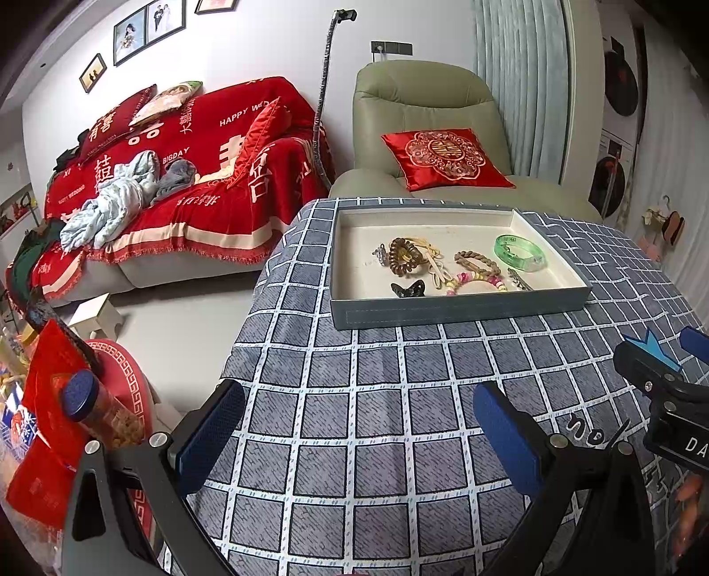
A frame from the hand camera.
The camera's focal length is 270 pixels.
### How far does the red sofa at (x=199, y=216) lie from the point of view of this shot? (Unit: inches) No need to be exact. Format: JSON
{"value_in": 34}

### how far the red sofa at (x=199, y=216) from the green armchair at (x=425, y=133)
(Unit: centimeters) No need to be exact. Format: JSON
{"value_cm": 94}

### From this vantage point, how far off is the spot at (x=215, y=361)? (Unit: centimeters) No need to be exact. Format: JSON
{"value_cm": 92}

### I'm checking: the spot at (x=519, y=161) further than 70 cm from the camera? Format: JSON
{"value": true}

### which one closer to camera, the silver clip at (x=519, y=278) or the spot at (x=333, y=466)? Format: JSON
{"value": "spot at (x=333, y=466)"}

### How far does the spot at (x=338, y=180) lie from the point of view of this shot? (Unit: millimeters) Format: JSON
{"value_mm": 807}

